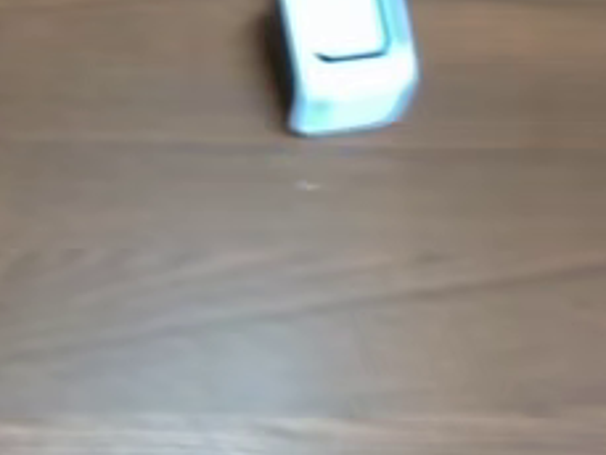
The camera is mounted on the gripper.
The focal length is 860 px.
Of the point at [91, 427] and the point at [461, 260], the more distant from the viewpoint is the point at [461, 260].
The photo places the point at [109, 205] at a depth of 24.3 inches.
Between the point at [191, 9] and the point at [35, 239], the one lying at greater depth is the point at [191, 9].
